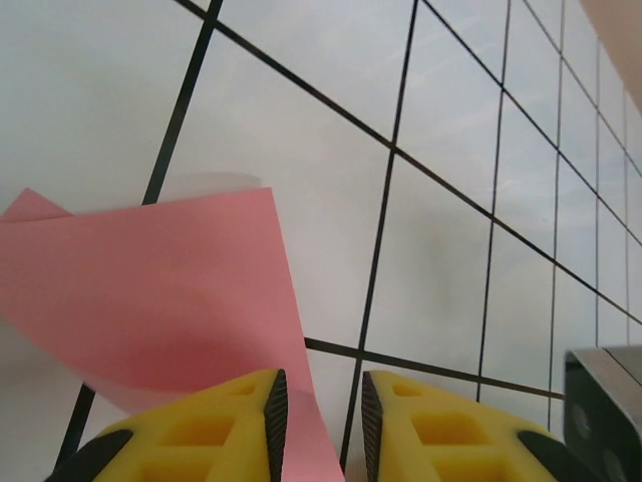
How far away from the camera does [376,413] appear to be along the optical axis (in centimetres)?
7.4

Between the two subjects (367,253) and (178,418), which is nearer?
(178,418)

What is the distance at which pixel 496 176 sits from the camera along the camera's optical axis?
10.29 inches

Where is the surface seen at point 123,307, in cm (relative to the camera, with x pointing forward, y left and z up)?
(11.0, 5.4, -1.8)

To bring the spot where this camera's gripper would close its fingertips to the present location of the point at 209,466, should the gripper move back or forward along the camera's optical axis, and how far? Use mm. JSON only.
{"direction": "back", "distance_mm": 37}

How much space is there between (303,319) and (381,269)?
4.9 cm

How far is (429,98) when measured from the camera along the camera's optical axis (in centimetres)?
22.0

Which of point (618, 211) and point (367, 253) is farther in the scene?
point (618, 211)

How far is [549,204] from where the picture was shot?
315 mm

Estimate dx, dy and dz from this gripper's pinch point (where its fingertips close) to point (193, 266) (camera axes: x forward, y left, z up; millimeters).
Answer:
(30, 41, 27)

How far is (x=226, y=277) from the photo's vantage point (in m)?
0.131

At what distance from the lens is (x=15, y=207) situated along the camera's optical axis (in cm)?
9.9

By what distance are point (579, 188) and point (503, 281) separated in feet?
0.590

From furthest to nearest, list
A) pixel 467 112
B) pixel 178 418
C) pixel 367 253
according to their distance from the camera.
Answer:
pixel 467 112 > pixel 367 253 > pixel 178 418

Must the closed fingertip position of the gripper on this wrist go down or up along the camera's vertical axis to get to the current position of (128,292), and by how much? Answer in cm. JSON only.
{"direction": "up", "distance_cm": 2.0}

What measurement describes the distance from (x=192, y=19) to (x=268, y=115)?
1.58 inches

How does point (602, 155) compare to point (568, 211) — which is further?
point (602, 155)

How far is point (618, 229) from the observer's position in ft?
1.419

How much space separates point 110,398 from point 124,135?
0.247 ft

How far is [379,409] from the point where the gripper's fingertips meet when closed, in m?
0.025

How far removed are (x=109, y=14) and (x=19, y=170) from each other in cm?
5.4

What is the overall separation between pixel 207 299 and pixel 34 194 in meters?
0.054

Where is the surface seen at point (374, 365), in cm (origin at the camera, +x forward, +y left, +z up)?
(17.5, -2.4, -5.4)

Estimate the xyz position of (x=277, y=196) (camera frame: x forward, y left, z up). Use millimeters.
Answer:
(150, 16, 18)

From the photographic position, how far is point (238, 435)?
63mm

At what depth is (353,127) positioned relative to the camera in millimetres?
179

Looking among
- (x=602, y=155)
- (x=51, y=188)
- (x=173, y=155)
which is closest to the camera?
(x=51, y=188)
